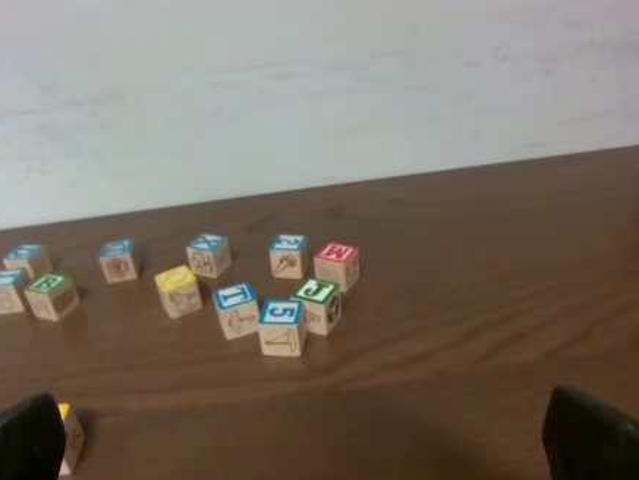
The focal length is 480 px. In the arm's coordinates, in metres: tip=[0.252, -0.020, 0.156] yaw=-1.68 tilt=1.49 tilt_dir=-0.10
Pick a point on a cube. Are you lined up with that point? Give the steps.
Cube: at (317, 292)
Where the gripper would land if lowered straight down: below the picture
Error right in the picture ≈ -0.001 m
Error up in the picture ≈ 0.244 m
Picture right, in the arm's axes = (cos(yaw), sin(yaw)) = (cos(-1.68), sin(-1.68)) = (-0.109, -0.994)
Picture up, in the arm's axes = (-sin(yaw), cos(yaw)) = (0.994, -0.109)
Move = error right · picture right + error up · picture up = -0.001 · (-0.109, -0.994) + 0.244 · (0.994, -0.109) = (0.243, -0.026) m
Goal = tip + move = (0.252, -0.020) + (0.243, -0.026) = (0.495, -0.046) m
Distance to move = √(0.243² + (-0.026)²) = 0.244 m
Lined up (within 0.02 m)? 0.244 ≥ 0.02, so no
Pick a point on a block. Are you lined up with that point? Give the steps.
Block: at (235, 298)
Where the gripper would land if lowered straight down: below the picture
Error right in the picture ≈ -0.064 m
Error up in the picture ≈ 0.243 m
Picture right, in the arm's axes = (cos(yaw), sin(yaw)) = (cos(-1.68), sin(-1.68)) = (-0.109, -0.994)
Picture up, in the arm's axes = (-sin(yaw), cos(yaw)) = (0.994, -0.109)
Move = error right · picture right + error up · picture up = -0.064 · (-0.109, -0.994) + 0.243 · (0.994, -0.109) = (0.249, 0.037) m
Goal = tip + move = (0.252, -0.020) + (0.249, 0.037) = (0.501, 0.017) m
Distance to move = √(0.249² + 0.037²) = 0.252 m
Lined up (within 0.02 m)? 0.252 ≥ 0.02, so no
